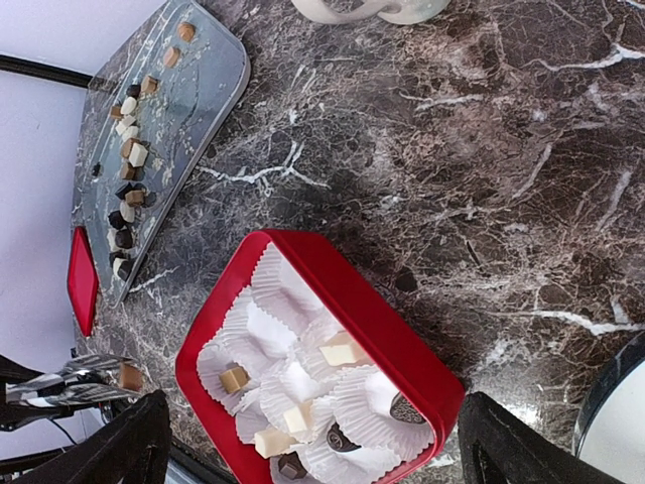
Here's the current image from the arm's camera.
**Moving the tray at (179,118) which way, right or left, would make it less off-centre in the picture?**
right

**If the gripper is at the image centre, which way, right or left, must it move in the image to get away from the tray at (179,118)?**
right

